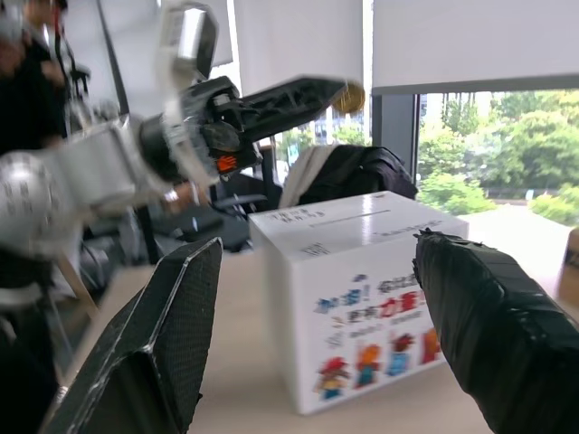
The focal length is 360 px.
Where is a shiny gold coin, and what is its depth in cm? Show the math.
Position in the image: (348, 98)
Edges: (340, 114), (362, 85)
Size in the image = √((362 − 340)² + (114 − 85)²) = 36 px
Real size ≈ 2.7 cm
Distance from the camera = focal length × real size / size in the image = 360 × 2.7 / 36 = 27.0 cm
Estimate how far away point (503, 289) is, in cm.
6.7
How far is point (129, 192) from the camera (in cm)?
23.8
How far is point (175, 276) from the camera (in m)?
0.074
